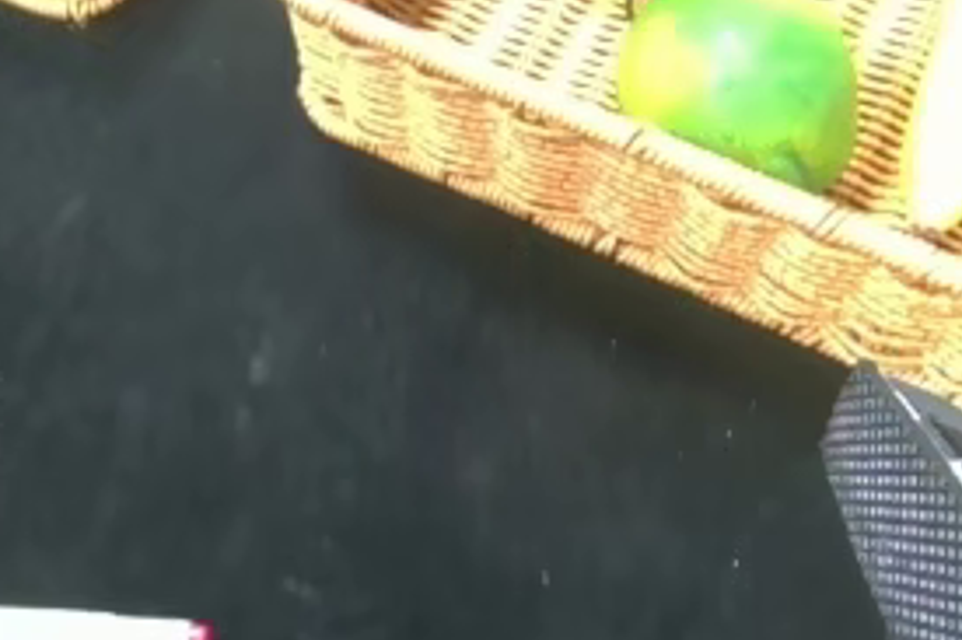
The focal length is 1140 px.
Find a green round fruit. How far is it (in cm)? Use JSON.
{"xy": [739, 75], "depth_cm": 31.0}
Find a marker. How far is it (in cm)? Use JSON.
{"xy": [8, 634], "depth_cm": 34.7}
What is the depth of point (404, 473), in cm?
35.6
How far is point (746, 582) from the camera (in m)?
0.329
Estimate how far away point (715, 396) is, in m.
0.350
